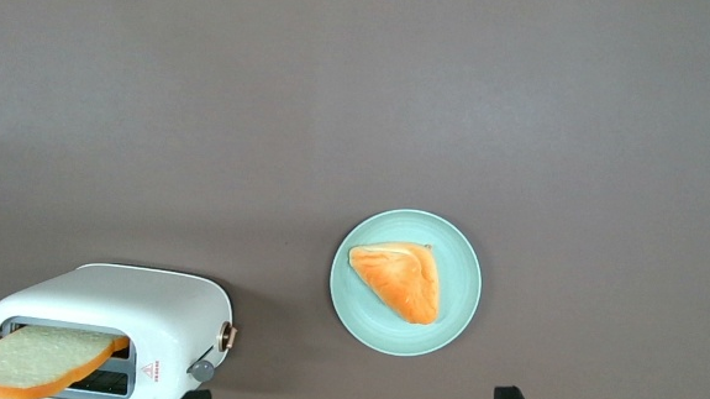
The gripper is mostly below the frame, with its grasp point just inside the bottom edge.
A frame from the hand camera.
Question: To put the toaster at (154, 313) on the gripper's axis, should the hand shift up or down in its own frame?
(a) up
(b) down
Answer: b

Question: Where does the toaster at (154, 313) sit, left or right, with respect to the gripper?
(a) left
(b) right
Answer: a

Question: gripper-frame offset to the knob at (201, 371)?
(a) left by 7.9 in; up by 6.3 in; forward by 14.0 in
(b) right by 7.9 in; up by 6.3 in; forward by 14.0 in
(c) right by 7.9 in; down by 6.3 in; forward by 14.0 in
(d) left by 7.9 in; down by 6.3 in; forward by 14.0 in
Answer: d

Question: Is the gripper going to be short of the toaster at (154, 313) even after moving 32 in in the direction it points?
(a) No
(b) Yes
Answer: a

